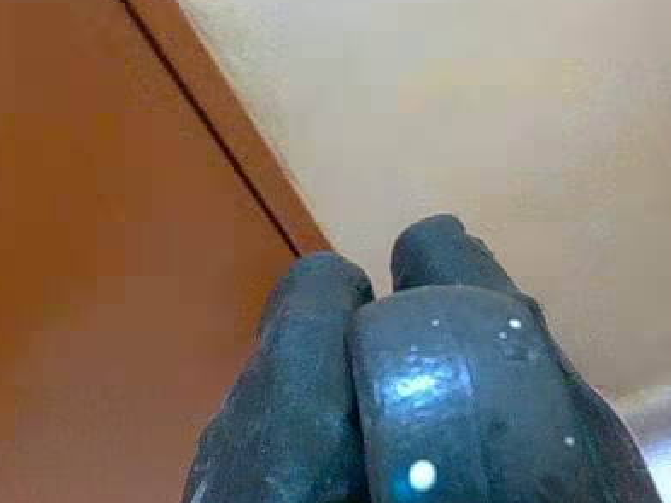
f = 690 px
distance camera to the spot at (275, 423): 0.061 m
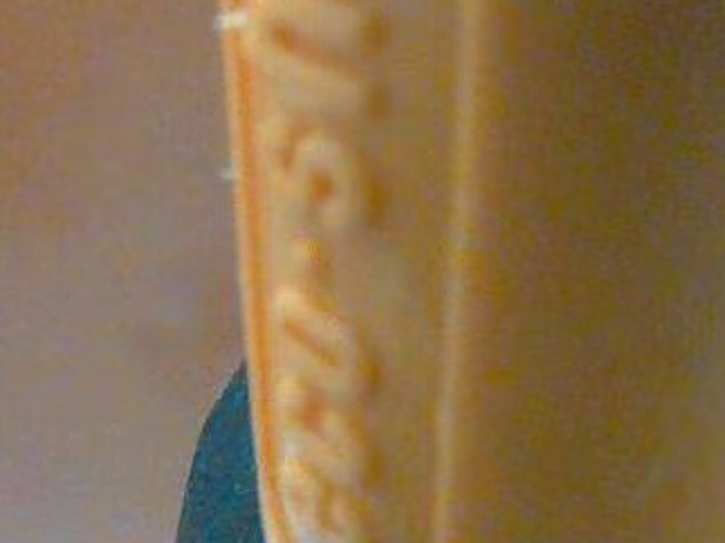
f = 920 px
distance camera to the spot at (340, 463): 0.064 m
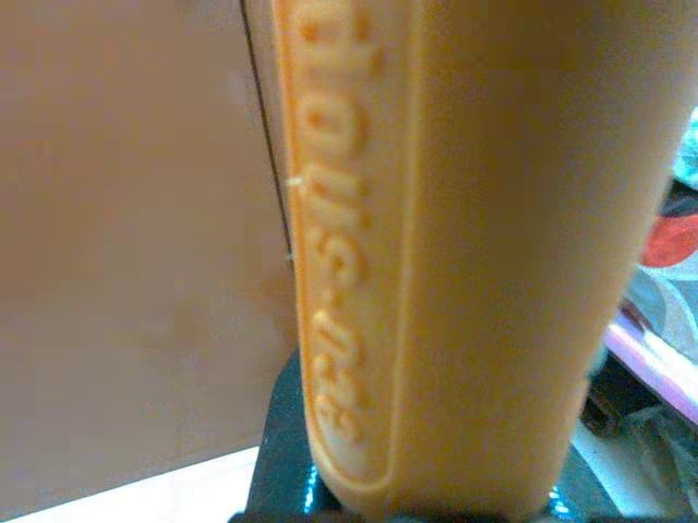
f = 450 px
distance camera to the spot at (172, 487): 0.841 m
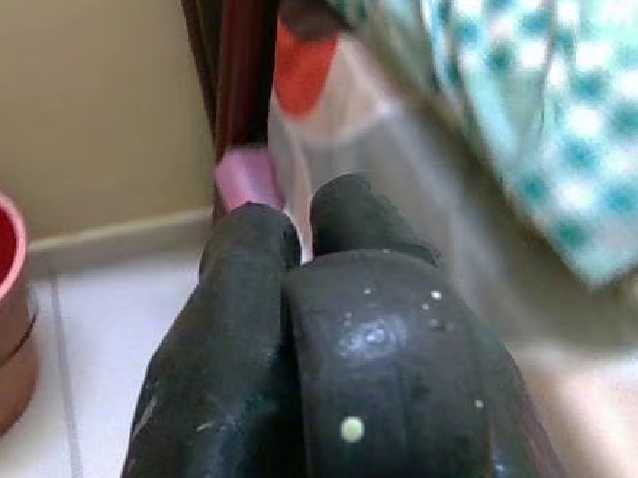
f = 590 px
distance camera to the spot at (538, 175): 0.290 m
